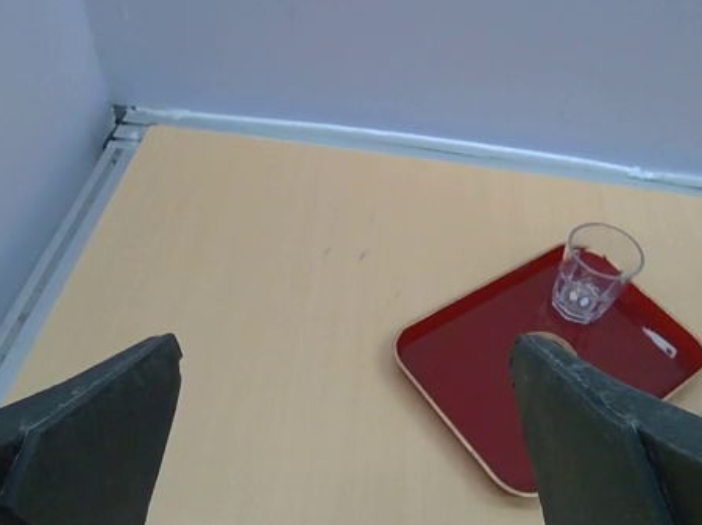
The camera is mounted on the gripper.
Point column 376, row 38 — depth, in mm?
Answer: The z-distance from the camera to point column 376, row 38 is 628 millimeters.
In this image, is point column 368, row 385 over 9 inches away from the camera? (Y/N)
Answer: Y
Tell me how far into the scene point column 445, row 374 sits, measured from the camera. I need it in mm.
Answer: Seen from the camera, point column 445, row 374 lies at a depth of 487 millimeters.
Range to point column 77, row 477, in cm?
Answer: From the viewpoint of this photo, point column 77, row 477 is 9.9 centimeters away.
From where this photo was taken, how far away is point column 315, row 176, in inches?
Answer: From the viewpoint of this photo, point column 315, row 176 is 25.4 inches away.
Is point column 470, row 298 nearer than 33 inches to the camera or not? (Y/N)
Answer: Y
